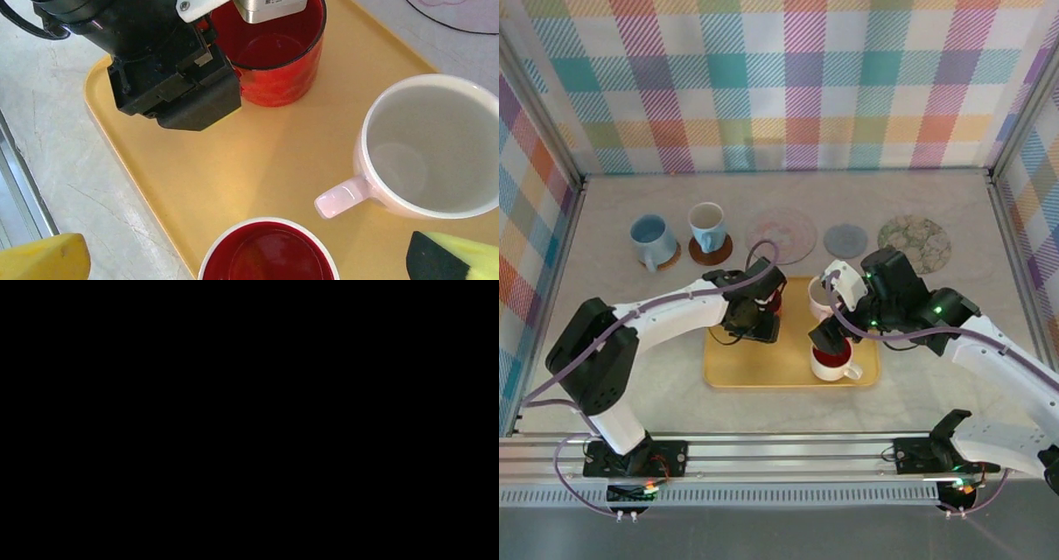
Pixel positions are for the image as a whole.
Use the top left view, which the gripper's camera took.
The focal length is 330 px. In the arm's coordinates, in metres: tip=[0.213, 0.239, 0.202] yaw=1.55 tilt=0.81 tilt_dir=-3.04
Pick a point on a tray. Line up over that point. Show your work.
Tray: at (255, 152)
Going straight down, the gripper lands at: (275, 246)
Error right in the picture ≈ -0.015 m
Error up in the picture ≈ 0.081 m
Picture right, in the arm's axes = (cos(yaw), sin(yaw)) = (cos(1.55), sin(1.55)) = (0.021, 1.000)
Picture up, in the arm's axes = (-sin(yaw), cos(yaw)) = (-1.000, 0.021)
Move = error right * picture right + error up * picture up = -0.015 * (0.021, 1.000) + 0.081 * (-1.000, 0.021) = (-0.081, -0.013) m
Target = tip + move = (0.213, 0.239) + (-0.081, -0.013) = (0.132, 0.226) m
Length of the move = sqrt((-0.081)^2 + (-0.013)^2) = 0.082 m
Lined up before the move (within 0.02 m)? 0.082 >= 0.02, so no
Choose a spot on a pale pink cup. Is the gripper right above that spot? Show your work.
Pale pink cup: at (438, 146)
Going straight down, the gripper lands at: (275, 246)
Error right in the picture ≈ 0.121 m
Error up in the picture ≈ 0.067 m
Picture right, in the arm's axes = (cos(yaw), sin(yaw)) = (cos(1.55), sin(1.55)) = (0.021, 1.000)
Picture up, in the arm's axes = (-sin(yaw), cos(yaw)) = (-1.000, 0.021)
Move = error right * picture right + error up * picture up = 0.121 * (0.021, 1.000) + 0.067 * (-1.000, 0.021) = (-0.064, 0.122) m
Target = tip + move = (0.213, 0.239) + (-0.064, 0.122) = (0.149, 0.361) m
Length of the move = sqrt((-0.064)^2 + 0.122^2) = 0.138 m
Lined up (within 0.02 m)? 0.138 >= 0.02, so no
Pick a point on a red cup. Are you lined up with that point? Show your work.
Red cup: at (276, 51)
Going straight down, the gripper lands at: (275, 246)
Error right in the picture ≈ 0.008 m
Error up in the picture ≈ 0.174 m
Picture right, in the arm's axes = (cos(yaw), sin(yaw)) = (cos(1.55), sin(1.55)) = (0.021, 1.000)
Picture up, in the arm's axes = (-sin(yaw), cos(yaw)) = (-1.000, 0.021)
Move = error right * picture right + error up * picture up = 0.008 * (0.021, 1.000) + 0.174 * (-1.000, 0.021) = (-0.174, 0.012) m
Target = tip + move = (0.213, 0.239) + (-0.174, 0.012) = (0.039, 0.251) m
Length of the move = sqrt((-0.174)^2 + 0.012^2) = 0.174 m
Lined up (within 0.02 m)? 0.174 >= 0.02, so no
